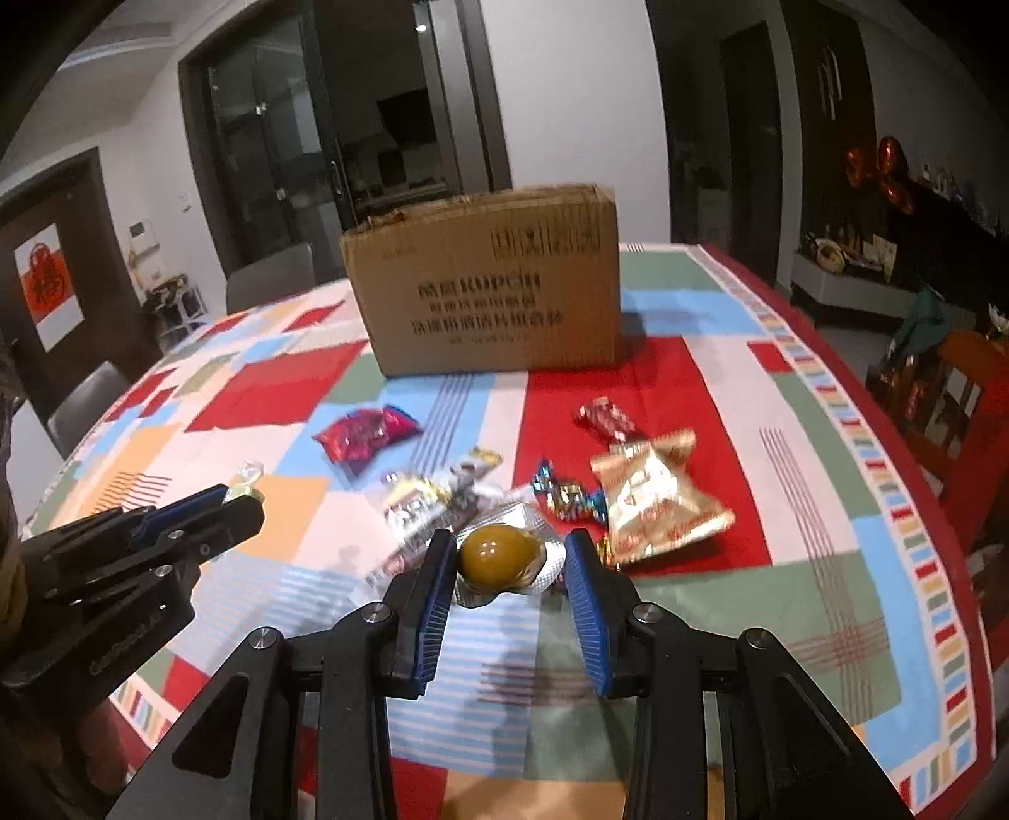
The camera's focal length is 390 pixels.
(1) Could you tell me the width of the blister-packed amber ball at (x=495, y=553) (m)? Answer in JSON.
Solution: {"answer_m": 0.021}
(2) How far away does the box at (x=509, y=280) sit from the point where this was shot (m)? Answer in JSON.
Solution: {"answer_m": 0.292}
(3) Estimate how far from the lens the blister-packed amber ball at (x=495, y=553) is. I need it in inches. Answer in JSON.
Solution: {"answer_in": 4.4}
